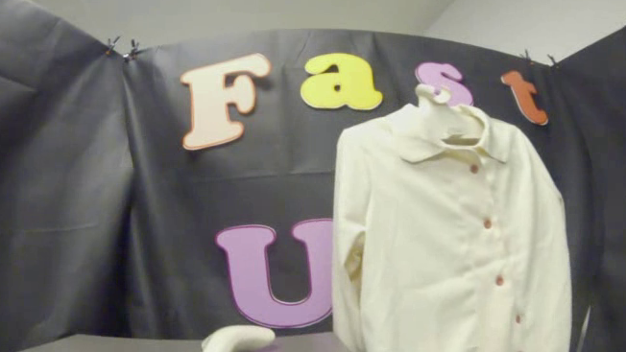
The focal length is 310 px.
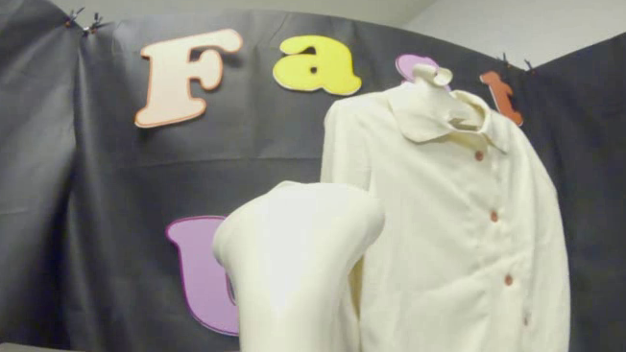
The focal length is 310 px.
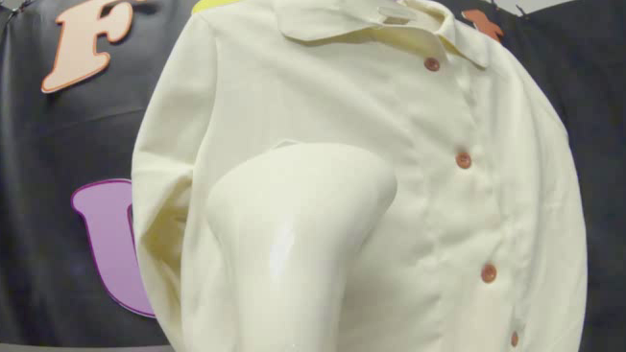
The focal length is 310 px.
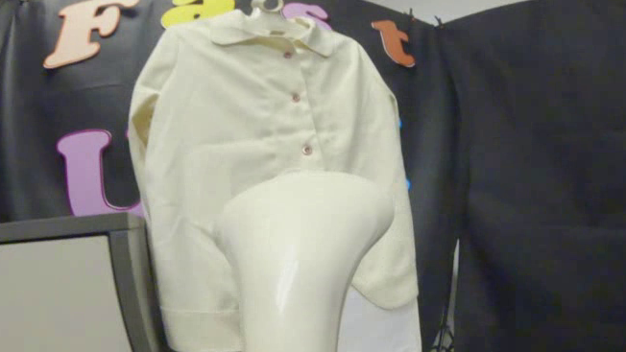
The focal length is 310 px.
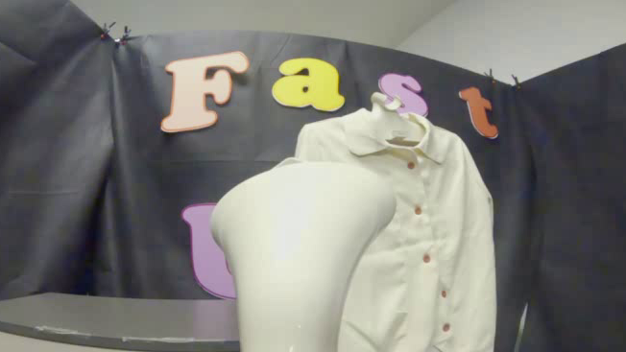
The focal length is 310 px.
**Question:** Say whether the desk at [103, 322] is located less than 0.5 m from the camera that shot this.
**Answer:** yep

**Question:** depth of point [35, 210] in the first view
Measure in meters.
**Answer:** roughly 0.472 m

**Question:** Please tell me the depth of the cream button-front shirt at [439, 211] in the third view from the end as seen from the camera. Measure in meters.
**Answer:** roughly 0.206 m

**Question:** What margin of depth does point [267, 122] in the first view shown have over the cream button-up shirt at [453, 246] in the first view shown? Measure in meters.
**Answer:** roughly 0.421 m

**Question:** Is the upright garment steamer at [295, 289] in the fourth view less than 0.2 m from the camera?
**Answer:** yep

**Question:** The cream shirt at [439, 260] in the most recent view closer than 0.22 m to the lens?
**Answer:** nope

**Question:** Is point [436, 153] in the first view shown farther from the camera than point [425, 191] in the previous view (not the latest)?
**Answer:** nope

